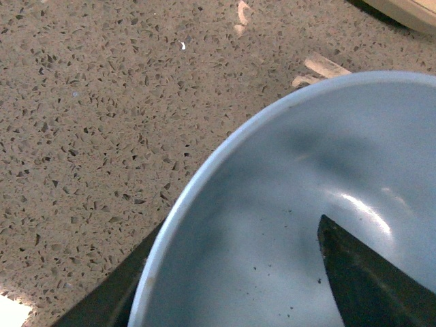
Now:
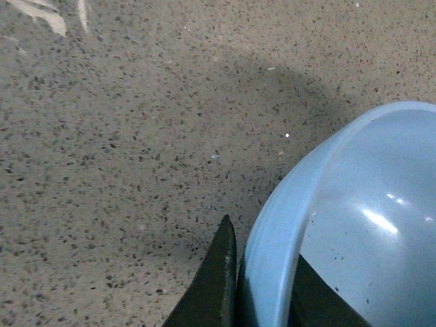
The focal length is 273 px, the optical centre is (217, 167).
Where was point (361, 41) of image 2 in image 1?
out of view
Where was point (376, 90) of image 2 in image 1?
out of view
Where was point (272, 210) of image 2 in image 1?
moved
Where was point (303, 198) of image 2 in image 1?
moved
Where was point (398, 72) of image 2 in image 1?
out of view
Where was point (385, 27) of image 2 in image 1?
out of view
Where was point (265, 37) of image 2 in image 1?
out of view
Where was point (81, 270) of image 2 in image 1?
out of view
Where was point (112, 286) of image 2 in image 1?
out of view
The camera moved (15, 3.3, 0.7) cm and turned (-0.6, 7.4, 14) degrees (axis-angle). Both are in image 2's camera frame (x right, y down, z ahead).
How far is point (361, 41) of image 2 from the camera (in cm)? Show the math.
In image 1: out of view, so can't triangulate
Estimated depth ≈ 19.0 cm
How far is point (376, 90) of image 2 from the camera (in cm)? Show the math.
In image 1: out of view, so can't triangulate
Estimated depth ≈ 18.6 cm
